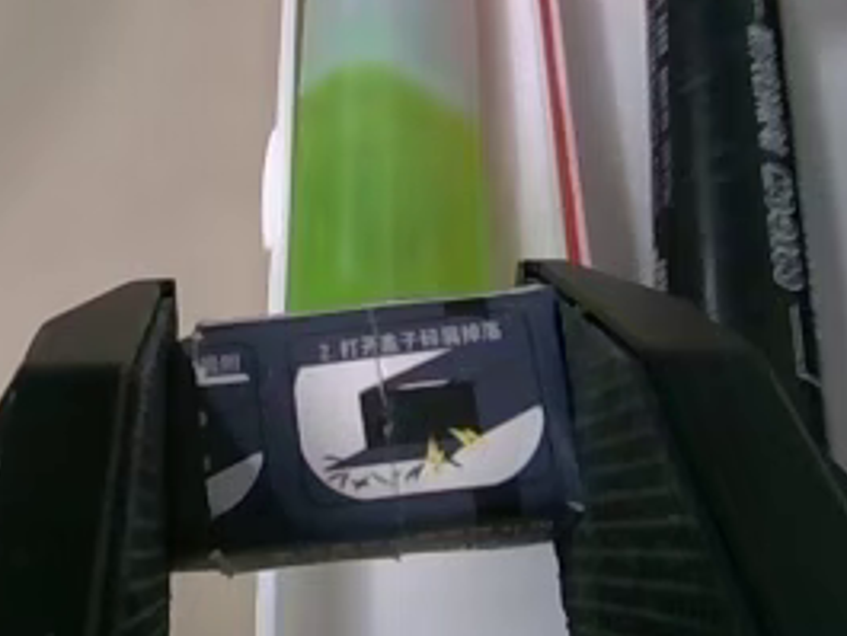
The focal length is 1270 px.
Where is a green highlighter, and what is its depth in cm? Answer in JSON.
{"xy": [391, 215], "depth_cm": 15.2}
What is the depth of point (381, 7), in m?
0.17
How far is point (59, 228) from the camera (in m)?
0.19
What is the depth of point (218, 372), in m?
0.09
